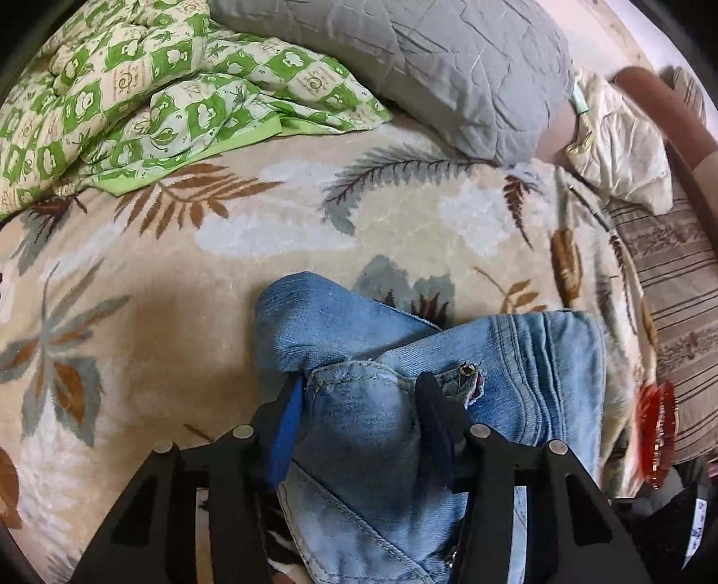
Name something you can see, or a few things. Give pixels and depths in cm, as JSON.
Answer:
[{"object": "bed blanket", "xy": [157, 314], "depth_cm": 14.2}]

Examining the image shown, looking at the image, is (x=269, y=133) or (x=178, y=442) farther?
(x=269, y=133)

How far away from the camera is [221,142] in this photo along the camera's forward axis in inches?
7.85

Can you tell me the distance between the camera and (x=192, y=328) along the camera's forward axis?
5.81 inches

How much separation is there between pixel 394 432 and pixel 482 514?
0.188 ft

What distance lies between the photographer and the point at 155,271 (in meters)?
0.151

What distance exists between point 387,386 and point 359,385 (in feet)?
0.038

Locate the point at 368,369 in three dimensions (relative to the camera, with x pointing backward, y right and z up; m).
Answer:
(-0.110, 0.004, -0.024)

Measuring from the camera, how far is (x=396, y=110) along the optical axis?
0.976 ft

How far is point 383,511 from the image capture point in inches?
3.33

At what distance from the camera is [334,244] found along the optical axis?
7.87 inches

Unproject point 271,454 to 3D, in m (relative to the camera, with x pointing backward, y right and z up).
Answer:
(-0.069, -0.025, -0.042)

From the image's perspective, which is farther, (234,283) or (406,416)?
(234,283)

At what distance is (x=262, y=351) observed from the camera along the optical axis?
129 mm

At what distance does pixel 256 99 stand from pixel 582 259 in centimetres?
47.8

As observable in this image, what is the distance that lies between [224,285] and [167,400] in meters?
0.082

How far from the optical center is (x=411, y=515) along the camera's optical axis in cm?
8.4

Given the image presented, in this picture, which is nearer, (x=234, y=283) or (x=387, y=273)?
(x=234, y=283)
